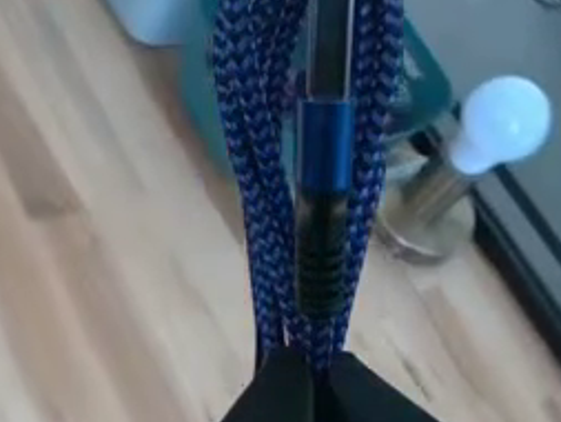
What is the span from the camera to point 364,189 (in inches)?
4.04

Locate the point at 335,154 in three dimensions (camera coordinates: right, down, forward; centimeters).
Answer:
(0.7, -0.7, 9.6)

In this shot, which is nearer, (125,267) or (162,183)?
(125,267)

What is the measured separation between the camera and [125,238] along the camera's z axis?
450 mm

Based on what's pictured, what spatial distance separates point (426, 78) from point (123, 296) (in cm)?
29.8

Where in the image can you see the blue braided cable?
[307,98]

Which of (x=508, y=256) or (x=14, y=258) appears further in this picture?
(x=508, y=256)

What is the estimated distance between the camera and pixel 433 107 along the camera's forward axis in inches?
22.10

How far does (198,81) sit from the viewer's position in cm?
52.9

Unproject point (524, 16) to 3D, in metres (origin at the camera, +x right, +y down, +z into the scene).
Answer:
(0.825, -0.655, 2.540)

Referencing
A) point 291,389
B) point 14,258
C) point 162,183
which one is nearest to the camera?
point 291,389

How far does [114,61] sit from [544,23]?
234.9cm

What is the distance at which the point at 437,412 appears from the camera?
48.0 cm

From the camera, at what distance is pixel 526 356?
0.539 meters

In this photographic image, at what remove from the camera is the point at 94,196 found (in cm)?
45.8

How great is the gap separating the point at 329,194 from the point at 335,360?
0.076 feet

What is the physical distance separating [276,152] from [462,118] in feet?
1.456

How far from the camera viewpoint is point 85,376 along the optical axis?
0.395 m
